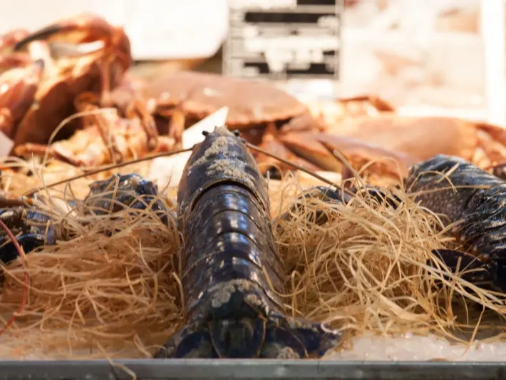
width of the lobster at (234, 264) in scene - 8 cm
